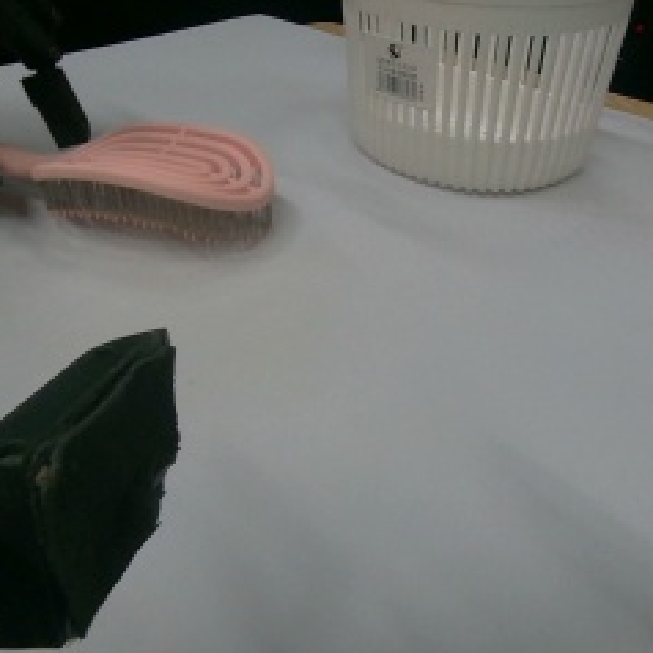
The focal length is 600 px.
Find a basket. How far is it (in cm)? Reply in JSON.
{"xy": [478, 75], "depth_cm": 28.2}
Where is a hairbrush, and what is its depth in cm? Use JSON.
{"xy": [174, 179], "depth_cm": 26.3}
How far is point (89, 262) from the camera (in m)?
0.277
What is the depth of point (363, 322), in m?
0.243
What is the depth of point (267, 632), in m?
0.148
